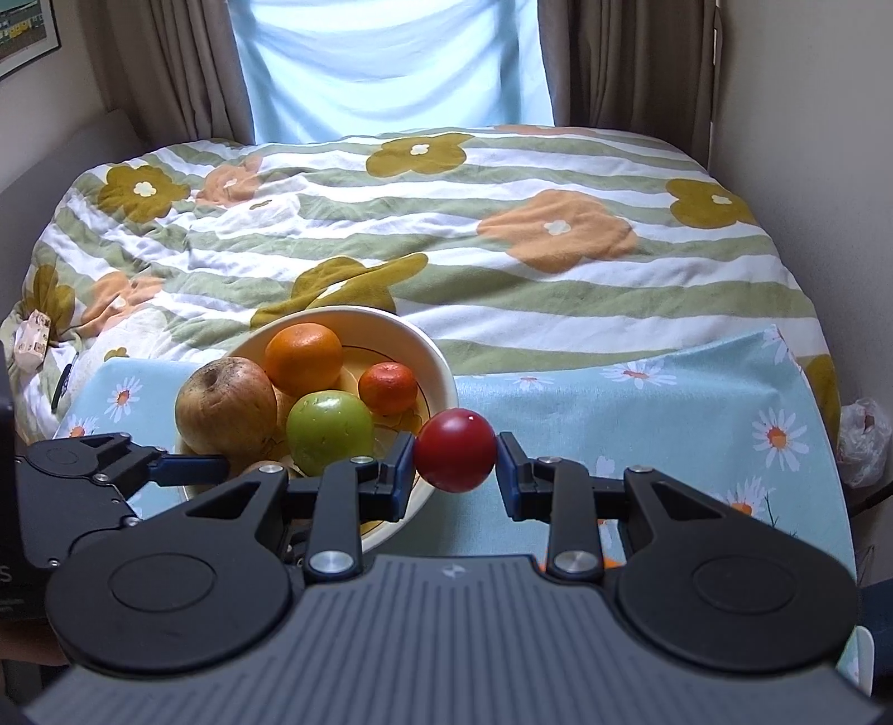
If the camera may only move in a straight line, which of the red cherry tomato at pixel column 454, row 454 or the green apple is the longer trip to bump?
(a) the red cherry tomato (b) the green apple
Answer: b
Comparing closeness to the camera, which of these claims is accurate: the red cherry tomato at pixel column 454, row 454 is nearer or the green apple is nearer?
(a) the green apple is nearer (b) the red cherry tomato is nearer
Answer: b
